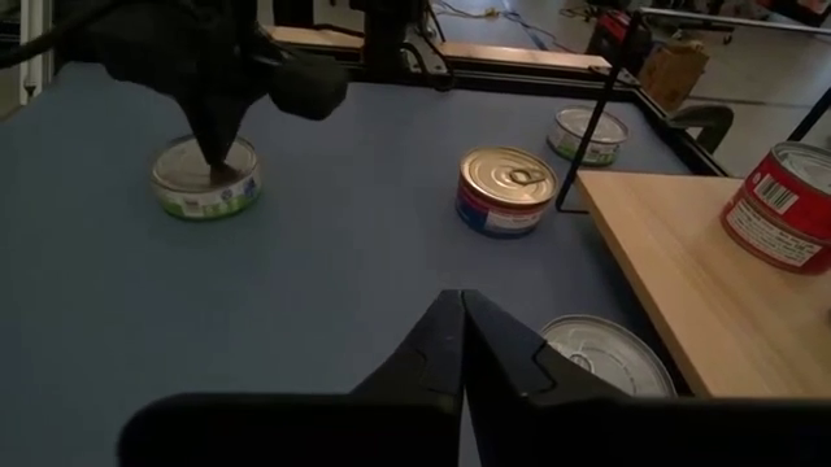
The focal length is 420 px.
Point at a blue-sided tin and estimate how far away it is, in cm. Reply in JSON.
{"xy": [507, 190], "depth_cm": 35.6}
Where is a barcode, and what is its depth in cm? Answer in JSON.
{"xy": [777, 196], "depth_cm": 30.1}
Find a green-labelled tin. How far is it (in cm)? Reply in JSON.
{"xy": [198, 199], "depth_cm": 32.7}
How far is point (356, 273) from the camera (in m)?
0.322
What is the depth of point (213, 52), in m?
0.257
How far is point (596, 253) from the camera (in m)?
0.373
